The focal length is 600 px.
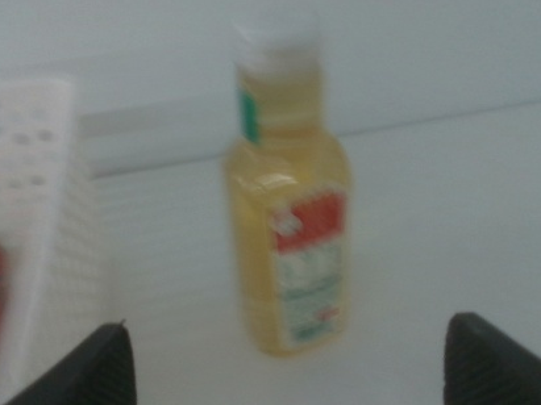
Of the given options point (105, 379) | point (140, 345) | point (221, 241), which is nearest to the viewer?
point (105, 379)

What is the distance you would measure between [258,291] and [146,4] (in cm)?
25.4

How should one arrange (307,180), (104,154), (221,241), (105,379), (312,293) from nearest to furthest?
(105,379), (307,180), (312,293), (221,241), (104,154)

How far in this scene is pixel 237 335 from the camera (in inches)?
14.99

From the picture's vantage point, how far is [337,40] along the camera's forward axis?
506 mm

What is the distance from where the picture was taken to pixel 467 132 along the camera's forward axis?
555 millimetres

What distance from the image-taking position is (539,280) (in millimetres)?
407

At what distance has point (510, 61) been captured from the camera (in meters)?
0.552

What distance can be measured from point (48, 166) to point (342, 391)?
0.242 metres

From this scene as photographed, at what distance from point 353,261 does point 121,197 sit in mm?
201

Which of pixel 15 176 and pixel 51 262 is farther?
pixel 15 176

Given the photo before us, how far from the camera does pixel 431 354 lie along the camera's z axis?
36.0cm

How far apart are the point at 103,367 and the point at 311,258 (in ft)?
0.705

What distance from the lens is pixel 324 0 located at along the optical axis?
48.1 centimetres

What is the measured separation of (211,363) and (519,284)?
21.2 centimetres

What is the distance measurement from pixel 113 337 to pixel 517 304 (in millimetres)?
337

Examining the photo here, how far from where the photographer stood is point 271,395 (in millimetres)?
346

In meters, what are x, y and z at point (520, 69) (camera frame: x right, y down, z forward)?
(0.232, -0.124, 0.559)

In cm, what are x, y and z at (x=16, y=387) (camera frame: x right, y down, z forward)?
(-9.5, 6.9, 22.3)

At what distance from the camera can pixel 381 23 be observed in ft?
1.646

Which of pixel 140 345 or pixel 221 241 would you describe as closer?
pixel 140 345

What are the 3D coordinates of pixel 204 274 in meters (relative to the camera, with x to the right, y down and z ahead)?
(-0.047, 0.051, 0.425)

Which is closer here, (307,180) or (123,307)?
(307,180)
